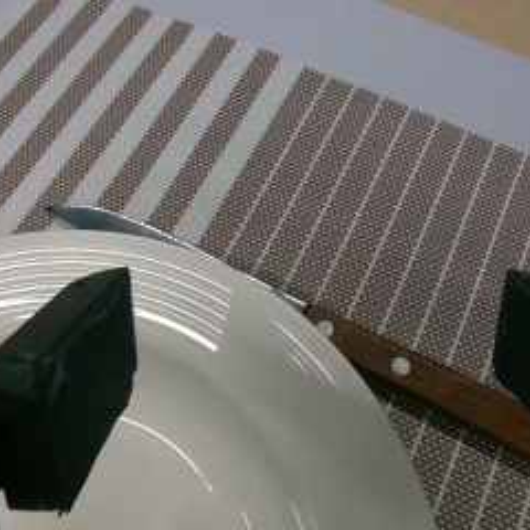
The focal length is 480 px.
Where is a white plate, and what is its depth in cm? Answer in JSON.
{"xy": [255, 444], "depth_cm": 13.6}
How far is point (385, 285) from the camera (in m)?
0.177
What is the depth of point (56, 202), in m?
0.190
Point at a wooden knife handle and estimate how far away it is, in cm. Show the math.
Location: (451, 391)
Opposite edges: (433, 408), (453, 371)
Apparent size = √((453 − 433)² + (408 − 371)²) = 42 px
Physical size ≈ 1.4 cm
Distance = focal length × physical size ÷ apparent size = 480 × 1.4 ÷ 42 = 16.0 cm
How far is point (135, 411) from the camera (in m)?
0.150
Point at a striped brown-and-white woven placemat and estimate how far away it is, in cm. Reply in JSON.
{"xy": [102, 104], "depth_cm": 20.8}
